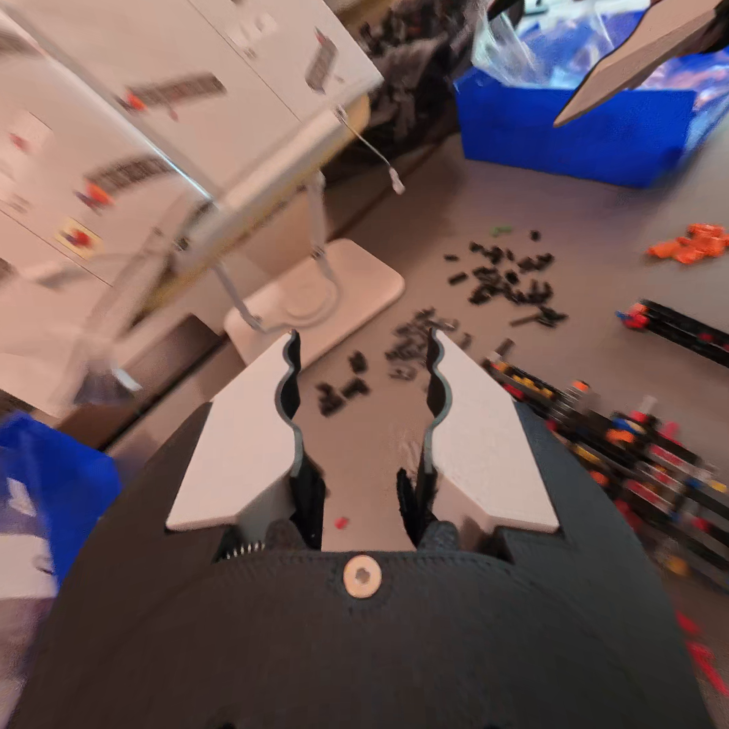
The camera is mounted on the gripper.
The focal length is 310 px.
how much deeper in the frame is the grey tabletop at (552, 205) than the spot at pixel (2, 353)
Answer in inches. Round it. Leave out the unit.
7

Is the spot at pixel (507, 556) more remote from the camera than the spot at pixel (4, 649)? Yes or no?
no

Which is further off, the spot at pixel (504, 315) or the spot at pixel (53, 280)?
spot at pixel (504, 315)

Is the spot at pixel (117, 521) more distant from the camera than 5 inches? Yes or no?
no

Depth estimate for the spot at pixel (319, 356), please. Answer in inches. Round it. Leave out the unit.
14

